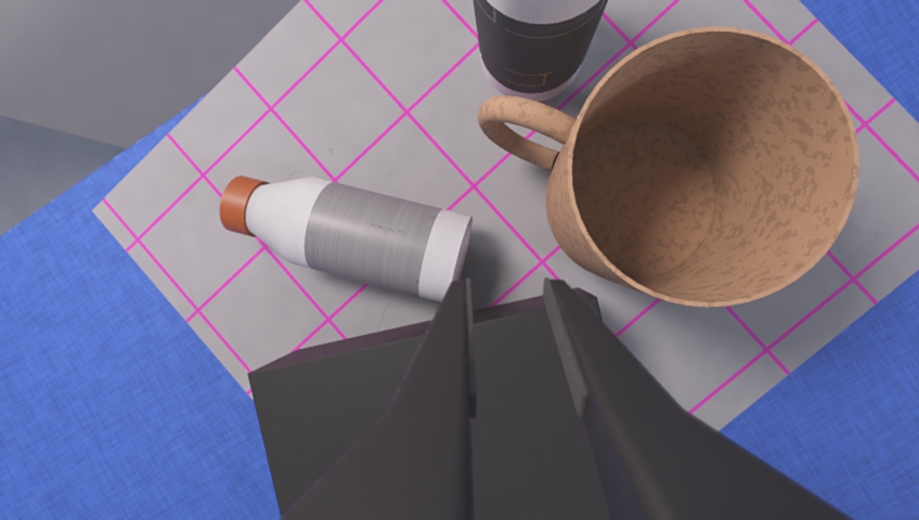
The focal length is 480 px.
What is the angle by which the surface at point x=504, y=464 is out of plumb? 90°
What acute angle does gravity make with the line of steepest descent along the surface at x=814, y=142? 0°
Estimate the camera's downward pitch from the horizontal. 84°
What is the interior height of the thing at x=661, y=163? 3.8 inches
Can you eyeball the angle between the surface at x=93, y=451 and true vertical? 90°
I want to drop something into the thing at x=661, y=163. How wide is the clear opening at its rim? 3.4 inches
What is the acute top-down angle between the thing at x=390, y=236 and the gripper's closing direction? 15°
